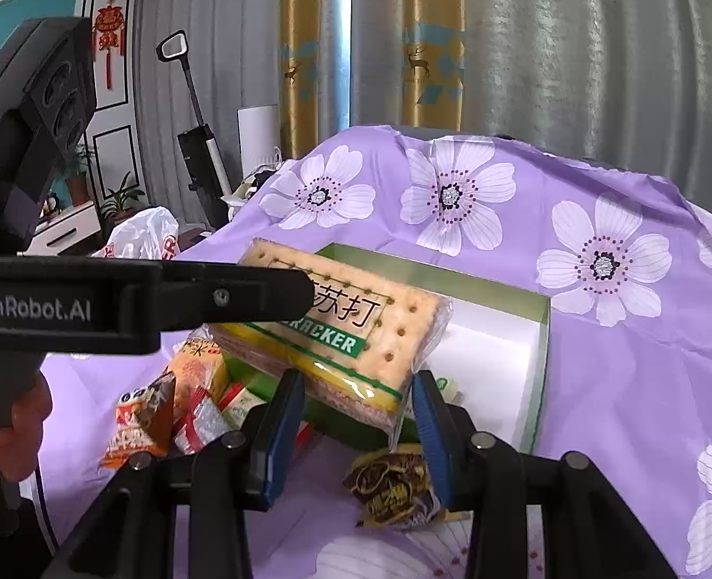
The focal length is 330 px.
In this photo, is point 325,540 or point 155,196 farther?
point 155,196

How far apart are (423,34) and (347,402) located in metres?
1.038

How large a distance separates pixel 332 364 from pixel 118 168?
8.296ft

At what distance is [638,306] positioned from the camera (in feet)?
1.145

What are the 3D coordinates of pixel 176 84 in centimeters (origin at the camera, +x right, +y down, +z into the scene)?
(-103.0, -117.9, 137.1)

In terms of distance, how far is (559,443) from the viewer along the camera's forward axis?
21.8 centimetres

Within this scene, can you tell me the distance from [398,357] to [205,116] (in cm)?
176.0

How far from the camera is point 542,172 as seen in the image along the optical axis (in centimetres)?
45.2

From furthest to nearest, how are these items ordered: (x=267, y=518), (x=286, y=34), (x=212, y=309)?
1. (x=286, y=34)
2. (x=267, y=518)
3. (x=212, y=309)

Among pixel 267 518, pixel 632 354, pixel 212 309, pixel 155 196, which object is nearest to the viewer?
pixel 212 309

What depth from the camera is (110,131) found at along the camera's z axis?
1.582m

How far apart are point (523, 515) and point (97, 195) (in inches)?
100.75

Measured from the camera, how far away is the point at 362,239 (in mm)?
561

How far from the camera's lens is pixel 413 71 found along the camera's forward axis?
31.95 inches

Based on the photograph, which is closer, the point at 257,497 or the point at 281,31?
the point at 257,497

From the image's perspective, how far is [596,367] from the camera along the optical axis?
0.931 ft

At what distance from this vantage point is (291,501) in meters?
0.195

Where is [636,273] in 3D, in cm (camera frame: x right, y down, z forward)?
(43.7, -2.7, 36.3)

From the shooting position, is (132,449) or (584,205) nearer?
(132,449)

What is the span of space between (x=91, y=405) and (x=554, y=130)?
1.137 meters

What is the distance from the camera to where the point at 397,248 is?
1.789ft

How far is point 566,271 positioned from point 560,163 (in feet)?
0.571

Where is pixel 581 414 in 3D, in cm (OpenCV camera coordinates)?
(21.6, 11.9, 23.9)
